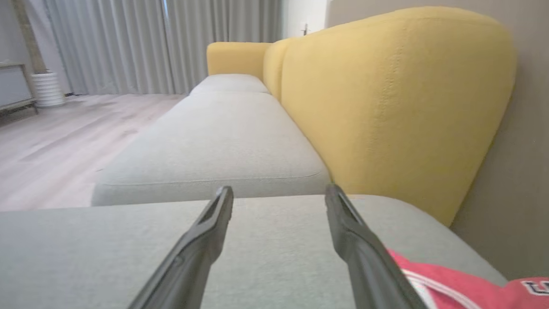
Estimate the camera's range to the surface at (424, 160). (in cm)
46.1 cm

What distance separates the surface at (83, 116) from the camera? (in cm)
218.7 cm

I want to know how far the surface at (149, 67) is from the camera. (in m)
3.238 m

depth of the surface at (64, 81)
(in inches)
121.6 in

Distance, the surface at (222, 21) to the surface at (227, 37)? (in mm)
192 mm

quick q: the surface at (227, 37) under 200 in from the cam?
Yes

